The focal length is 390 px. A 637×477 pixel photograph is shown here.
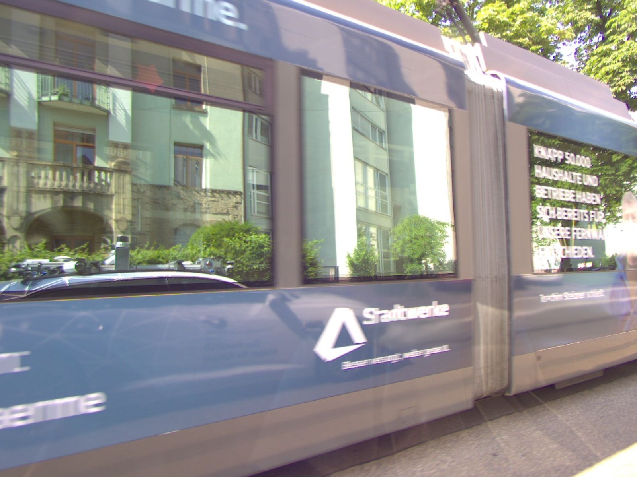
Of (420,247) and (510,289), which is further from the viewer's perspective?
(510,289)

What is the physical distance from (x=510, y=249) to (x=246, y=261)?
284cm

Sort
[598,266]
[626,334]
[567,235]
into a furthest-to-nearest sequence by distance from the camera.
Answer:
[626,334] > [598,266] > [567,235]

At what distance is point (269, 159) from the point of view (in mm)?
4949

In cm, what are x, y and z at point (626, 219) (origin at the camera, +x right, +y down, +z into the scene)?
(352, -21, 462)

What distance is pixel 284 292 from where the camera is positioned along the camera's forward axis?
4521mm

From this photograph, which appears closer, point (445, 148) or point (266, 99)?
point (266, 99)

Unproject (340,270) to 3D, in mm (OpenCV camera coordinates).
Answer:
(162, 223, 2858)

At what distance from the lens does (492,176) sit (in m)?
3.37

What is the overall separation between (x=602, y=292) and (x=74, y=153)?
559 cm

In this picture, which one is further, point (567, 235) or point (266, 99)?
point (567, 235)

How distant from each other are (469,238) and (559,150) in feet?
5.25

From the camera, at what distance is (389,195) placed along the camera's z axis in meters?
2.94

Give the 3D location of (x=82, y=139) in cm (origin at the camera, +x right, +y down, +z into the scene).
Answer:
(-234, -95, 381)

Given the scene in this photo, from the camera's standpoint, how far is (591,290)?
4.09 m

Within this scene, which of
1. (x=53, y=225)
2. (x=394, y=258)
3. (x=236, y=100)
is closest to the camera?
(x=53, y=225)

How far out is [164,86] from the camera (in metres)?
1.90

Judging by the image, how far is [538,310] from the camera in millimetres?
3536

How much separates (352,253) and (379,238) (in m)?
0.34

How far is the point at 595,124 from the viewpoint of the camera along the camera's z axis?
4.33 meters

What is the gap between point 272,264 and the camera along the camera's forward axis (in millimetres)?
4473

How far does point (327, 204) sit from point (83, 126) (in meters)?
2.74

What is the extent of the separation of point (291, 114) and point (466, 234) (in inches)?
67.2
